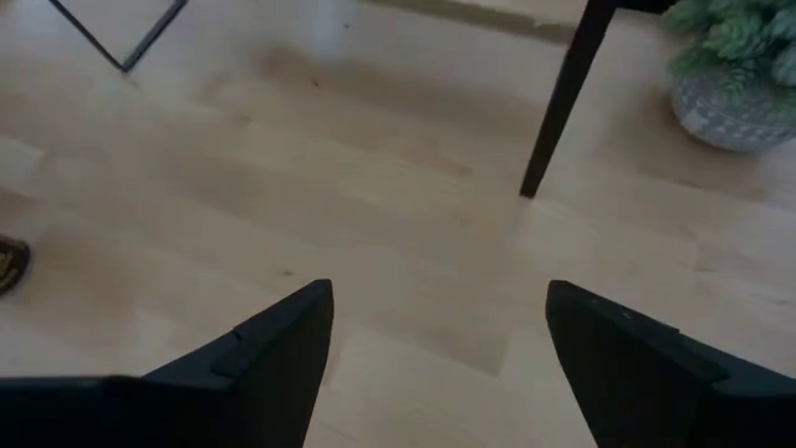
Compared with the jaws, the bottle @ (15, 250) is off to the left.
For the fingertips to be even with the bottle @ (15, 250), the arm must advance 180mm.
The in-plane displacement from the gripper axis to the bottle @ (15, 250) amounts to 304mm left and 69mm down.
